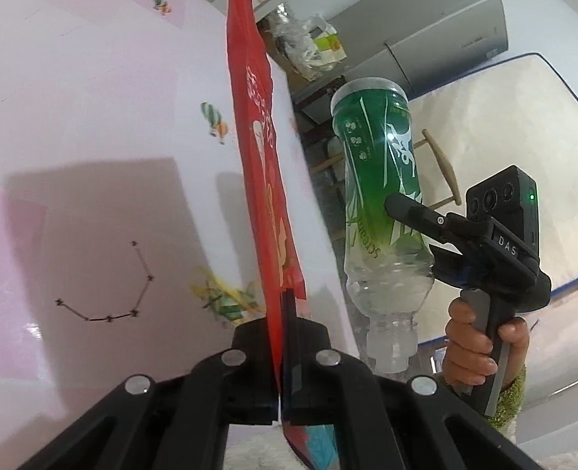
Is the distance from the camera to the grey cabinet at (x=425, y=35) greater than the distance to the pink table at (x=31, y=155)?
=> yes
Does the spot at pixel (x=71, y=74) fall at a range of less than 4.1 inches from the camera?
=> no
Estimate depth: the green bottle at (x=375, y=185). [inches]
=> 8.4 inches
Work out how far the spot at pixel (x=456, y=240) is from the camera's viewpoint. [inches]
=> 7.6 inches
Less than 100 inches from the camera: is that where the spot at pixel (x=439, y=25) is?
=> yes
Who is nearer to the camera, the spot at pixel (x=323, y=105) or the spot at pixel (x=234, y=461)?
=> the spot at pixel (x=234, y=461)
